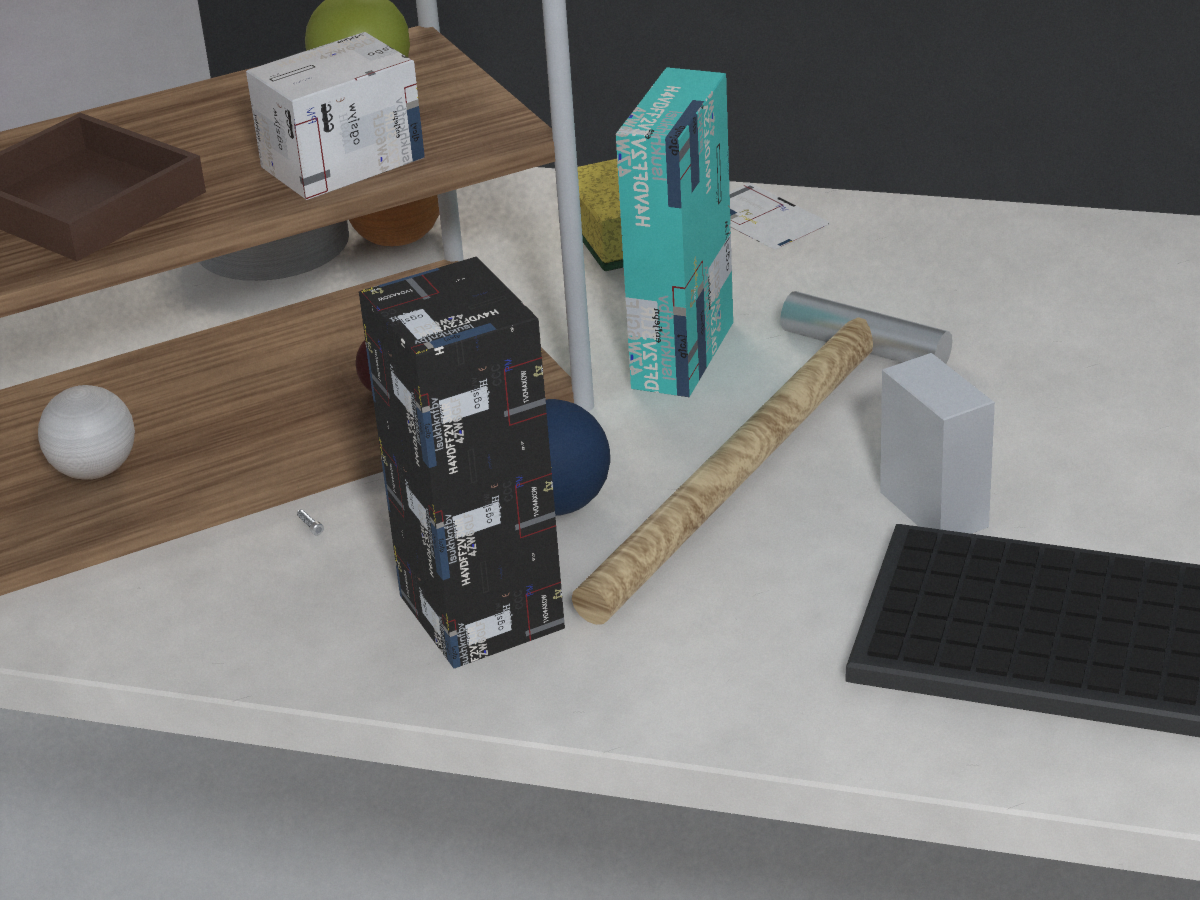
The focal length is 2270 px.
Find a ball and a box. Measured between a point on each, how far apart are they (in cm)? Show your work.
Ball: pixel (86, 432), depth: about 133.8 cm
Box: pixel (936, 445), depth: about 125.8 cm
Gap across the image: about 48.9 cm
Depth gap = 133.8 - 125.8 = 8.0 cm
Total distance = sqrt(gap across the image^2 + depth gap^2) = sqrt(48.9^2 + 8.0^2) = 49.6 cm
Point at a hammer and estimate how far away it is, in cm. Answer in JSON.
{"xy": [757, 438], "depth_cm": 135.0}
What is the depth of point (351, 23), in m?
1.358
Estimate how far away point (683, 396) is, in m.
1.435
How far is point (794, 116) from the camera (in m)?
1.875
